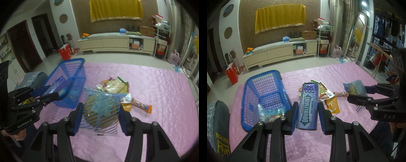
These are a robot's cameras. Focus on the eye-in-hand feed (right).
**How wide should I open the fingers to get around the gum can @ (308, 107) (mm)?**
about 27 mm

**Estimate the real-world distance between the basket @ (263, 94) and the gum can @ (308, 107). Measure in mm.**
about 364 mm

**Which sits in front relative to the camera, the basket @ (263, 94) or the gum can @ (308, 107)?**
the gum can

